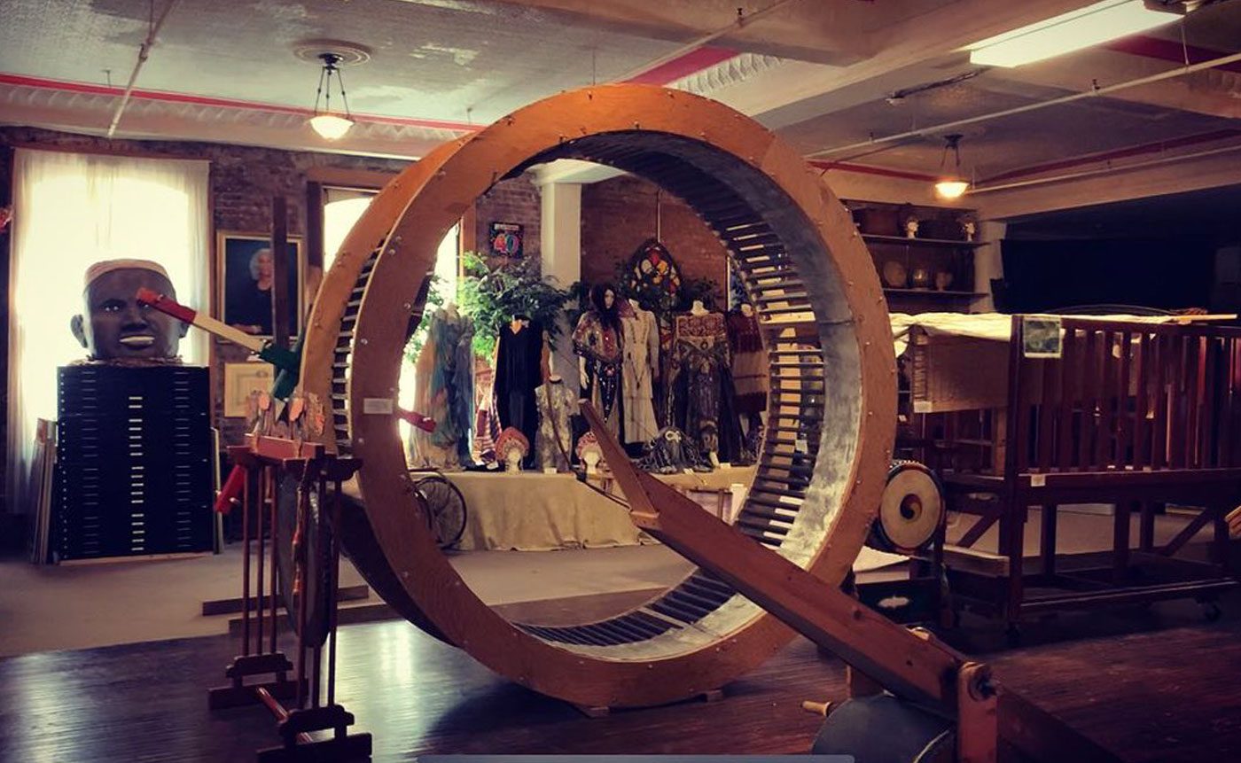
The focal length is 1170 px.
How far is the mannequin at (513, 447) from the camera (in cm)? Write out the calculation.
Edge pixels: (512, 426), (512, 472)
Real size ≈ 36.7 cm
Apparent size = 472 - 426 = 46 px
Depth = focal length · real size / apparent size = 1170 · 36.7 / 46 = 933.5 cm
